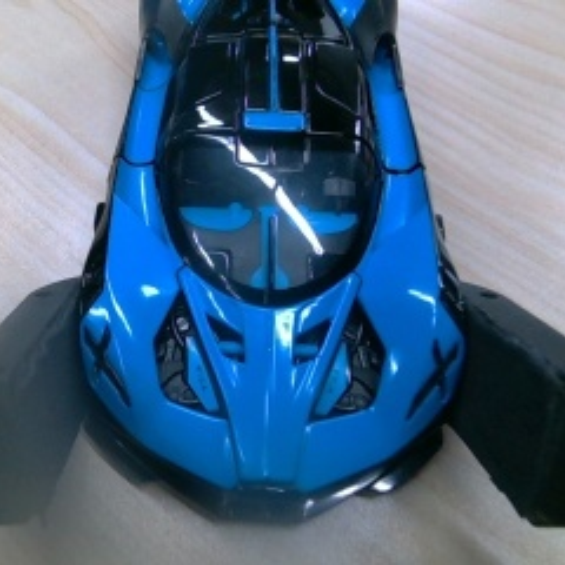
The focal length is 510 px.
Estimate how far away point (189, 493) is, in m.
0.074
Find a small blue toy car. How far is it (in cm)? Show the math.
Location: (269, 304)
Opposite edges: (88, 258), (448, 258)
Size in pixels = 448 - 88 = 360 px
Physical size ≈ 5.7 cm
Depth = focal length * physical size / size in pixels = 510 * 5.7 / 360 = 8.1 cm
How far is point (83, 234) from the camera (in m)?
0.124
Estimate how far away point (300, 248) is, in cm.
8.0
